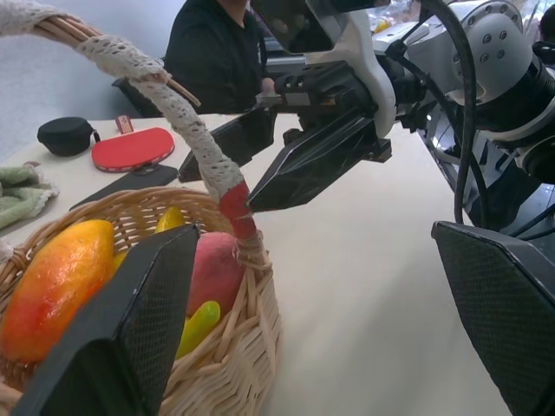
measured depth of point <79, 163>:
0.657 m.
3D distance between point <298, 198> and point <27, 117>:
0.837 m.
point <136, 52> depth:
0.165 m.
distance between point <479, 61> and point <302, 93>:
0.128 m.
